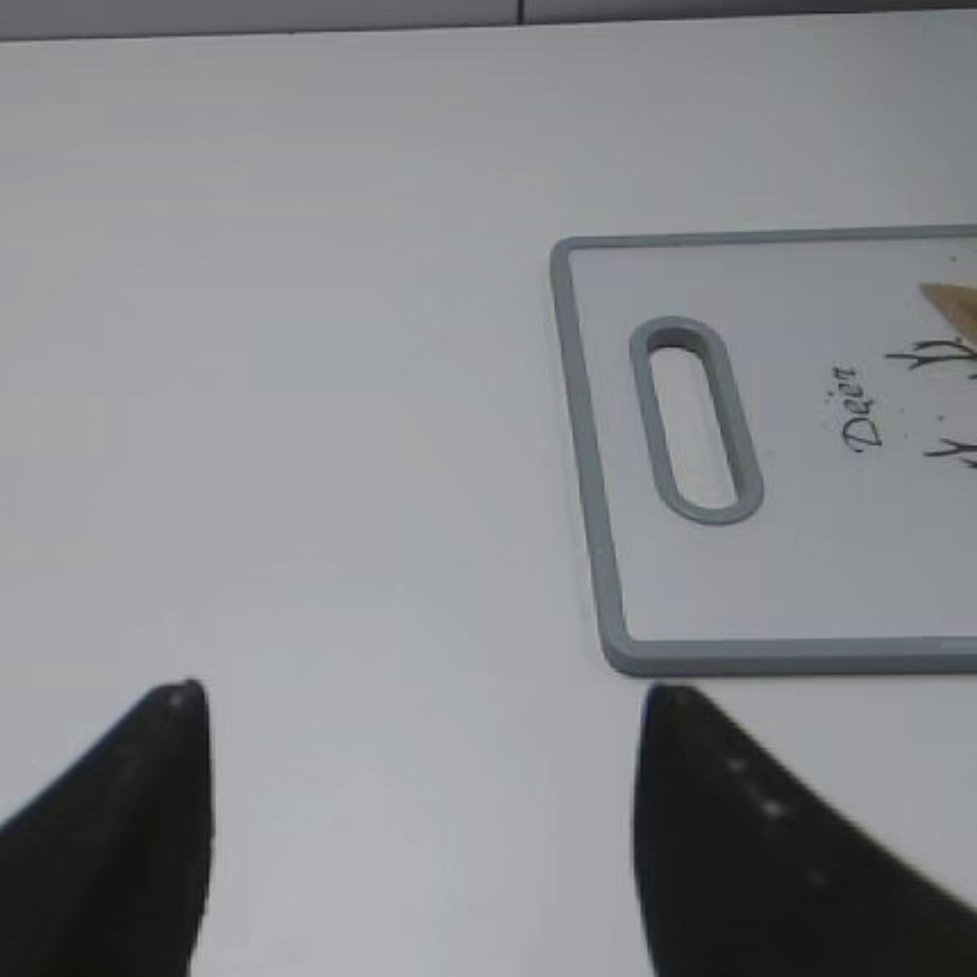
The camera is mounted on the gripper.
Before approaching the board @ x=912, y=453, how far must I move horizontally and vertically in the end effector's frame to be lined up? Right by 0.191 m and down by 0.071 m.
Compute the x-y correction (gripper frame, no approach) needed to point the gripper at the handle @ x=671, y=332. Right by 0.111 m and down by 0.039 m.
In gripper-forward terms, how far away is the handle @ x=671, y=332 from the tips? Approximately 0.365 m.
